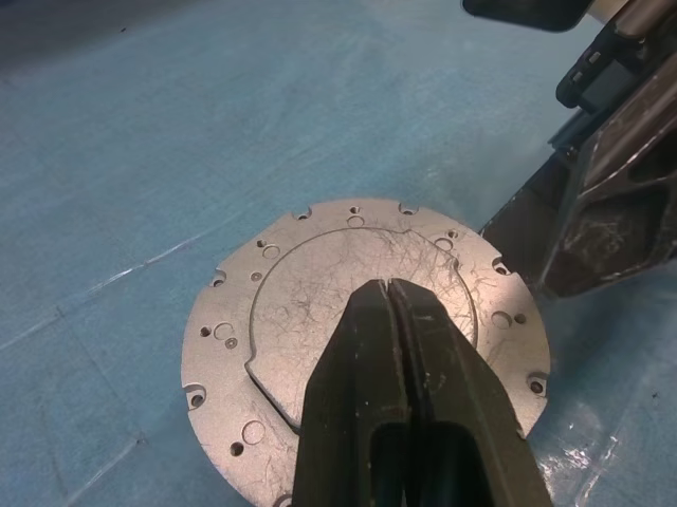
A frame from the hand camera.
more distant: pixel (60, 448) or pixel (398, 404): pixel (60, 448)
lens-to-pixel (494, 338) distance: 10.6 centimeters
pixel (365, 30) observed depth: 29.9 centimeters
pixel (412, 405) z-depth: 6.1 centimeters
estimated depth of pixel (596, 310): 14.9 centimeters
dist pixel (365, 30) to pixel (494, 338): 26.8 centimeters
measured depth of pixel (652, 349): 14.0 centimeters
